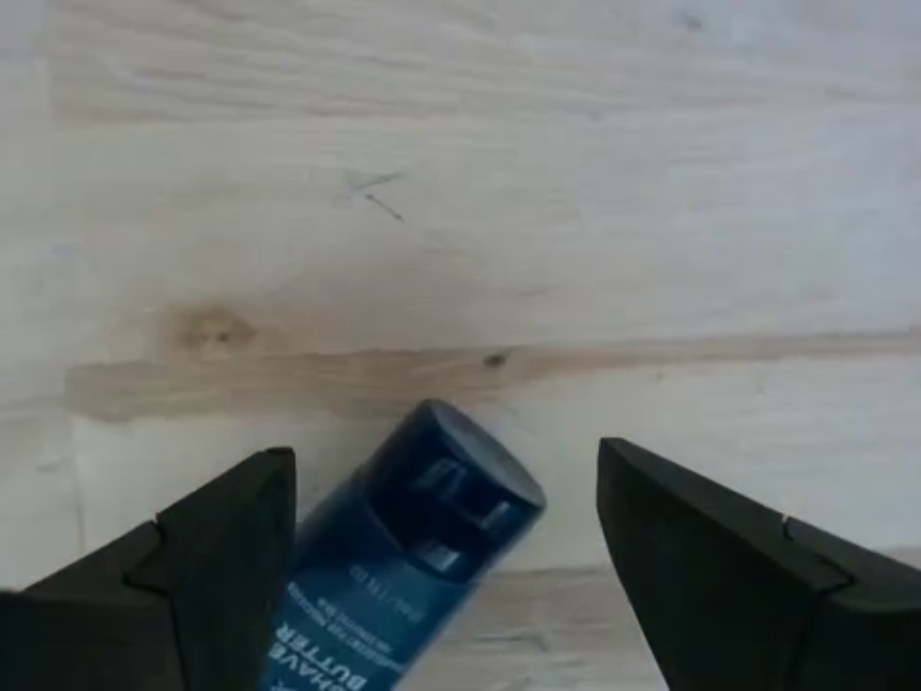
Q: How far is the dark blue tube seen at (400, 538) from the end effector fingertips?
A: 1.6 centimetres
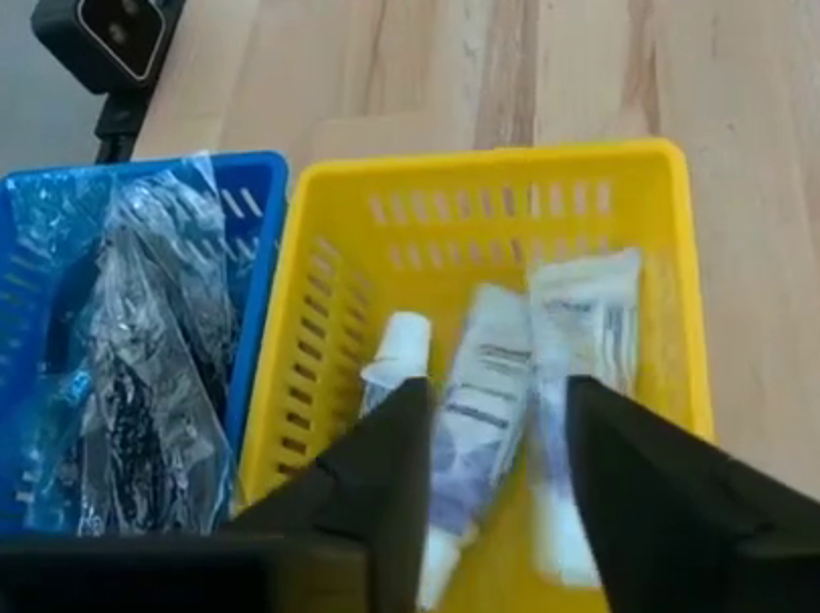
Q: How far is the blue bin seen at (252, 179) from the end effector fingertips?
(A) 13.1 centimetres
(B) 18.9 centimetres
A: (A)
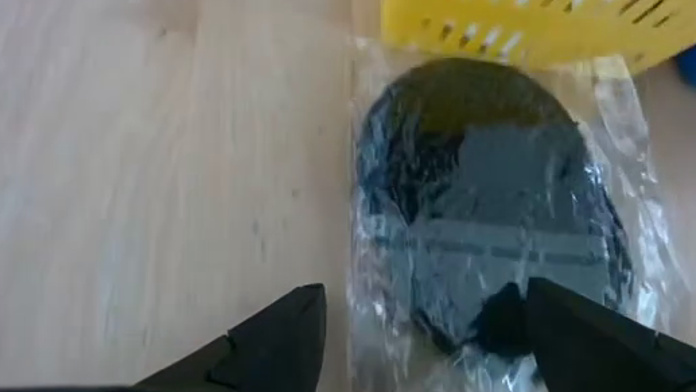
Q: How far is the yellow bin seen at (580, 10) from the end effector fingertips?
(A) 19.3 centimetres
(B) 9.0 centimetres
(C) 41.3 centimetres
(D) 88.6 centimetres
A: (B)
